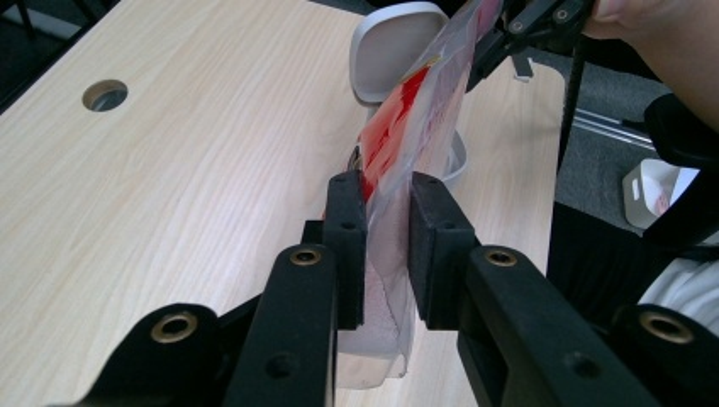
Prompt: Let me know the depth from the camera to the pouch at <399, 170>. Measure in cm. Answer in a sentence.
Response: Along the camera's viewing axis, the pouch at <399, 170> is 10.7 cm out.

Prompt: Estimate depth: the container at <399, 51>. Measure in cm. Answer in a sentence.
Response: In this image, the depth of the container at <399, 51> is roughly 26.9 cm.

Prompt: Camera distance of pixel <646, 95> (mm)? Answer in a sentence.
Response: The z-distance from the camera to pixel <646, 95> is 1342 mm.

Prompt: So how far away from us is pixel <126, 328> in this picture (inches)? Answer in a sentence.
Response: The depth of pixel <126, 328> is 12.2 in.

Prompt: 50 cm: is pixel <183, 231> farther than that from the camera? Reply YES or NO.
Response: NO

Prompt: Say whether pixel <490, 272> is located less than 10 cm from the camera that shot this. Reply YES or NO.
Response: YES

